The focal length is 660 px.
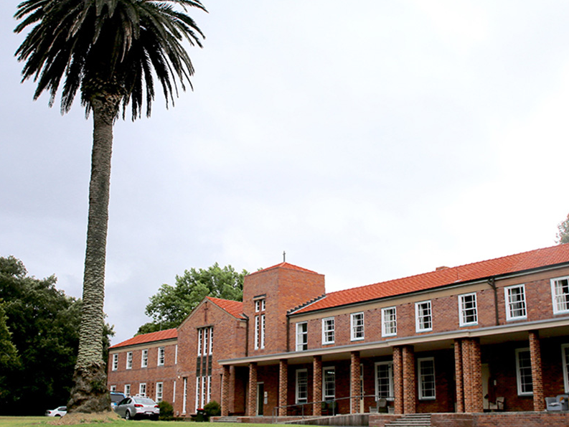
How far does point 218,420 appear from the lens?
38.8 meters

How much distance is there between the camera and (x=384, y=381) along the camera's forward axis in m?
35.0

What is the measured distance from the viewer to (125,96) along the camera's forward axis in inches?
1082

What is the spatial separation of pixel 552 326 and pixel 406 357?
758 cm

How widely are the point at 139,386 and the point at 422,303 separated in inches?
1118

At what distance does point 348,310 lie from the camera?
122 ft

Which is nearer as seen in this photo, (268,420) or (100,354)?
(100,354)

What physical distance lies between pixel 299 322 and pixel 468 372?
14.2 metres

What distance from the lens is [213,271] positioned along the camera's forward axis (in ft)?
243

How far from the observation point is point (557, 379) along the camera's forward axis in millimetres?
27979

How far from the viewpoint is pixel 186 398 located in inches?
1826

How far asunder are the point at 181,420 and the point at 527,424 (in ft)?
84.0

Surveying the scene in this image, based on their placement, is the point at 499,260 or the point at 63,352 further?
the point at 63,352

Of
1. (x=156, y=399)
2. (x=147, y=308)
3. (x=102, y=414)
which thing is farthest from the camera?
(x=147, y=308)

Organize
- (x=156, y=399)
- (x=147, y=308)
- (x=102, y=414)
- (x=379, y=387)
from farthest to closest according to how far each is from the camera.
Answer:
(x=147, y=308)
(x=156, y=399)
(x=379, y=387)
(x=102, y=414)

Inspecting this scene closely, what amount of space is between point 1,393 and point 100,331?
28.9 meters

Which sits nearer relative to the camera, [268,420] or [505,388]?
[505,388]

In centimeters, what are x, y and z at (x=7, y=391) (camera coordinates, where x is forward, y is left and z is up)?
(4843, 2039, -1308)

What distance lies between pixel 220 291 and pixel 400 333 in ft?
135

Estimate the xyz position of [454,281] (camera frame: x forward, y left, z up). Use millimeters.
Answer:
(32016, -8128, -3248)

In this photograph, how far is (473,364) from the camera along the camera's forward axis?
27628 millimetres

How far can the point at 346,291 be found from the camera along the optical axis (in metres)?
40.4

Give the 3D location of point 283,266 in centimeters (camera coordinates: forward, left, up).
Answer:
(4114, 10, -329)
